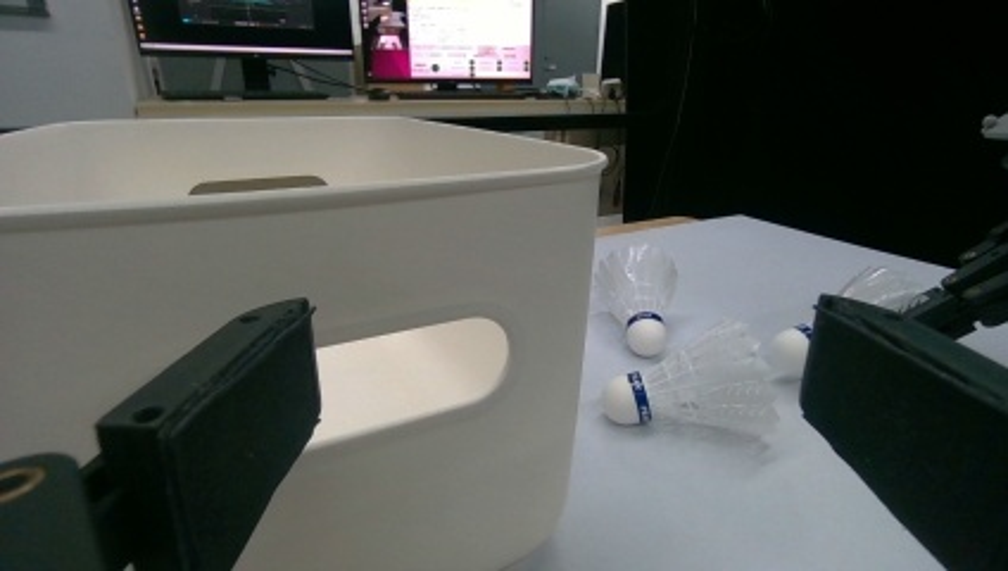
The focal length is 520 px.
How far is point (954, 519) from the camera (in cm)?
6.5
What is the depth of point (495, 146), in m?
0.23
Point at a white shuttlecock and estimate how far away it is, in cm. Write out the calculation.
Pixel: (635, 274)
Endpoints: (613, 315), (675, 279)
Apparent size = √((675 − 613)² + (315 − 279)²) = 72 px
Real size ≈ 5.4 cm
Distance from the camera = focal length × real size / apparent size = 520 × 5.4 / 72 = 39.0 cm
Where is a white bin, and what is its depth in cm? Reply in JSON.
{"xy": [431, 248], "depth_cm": 12.4}
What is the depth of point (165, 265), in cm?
9.8
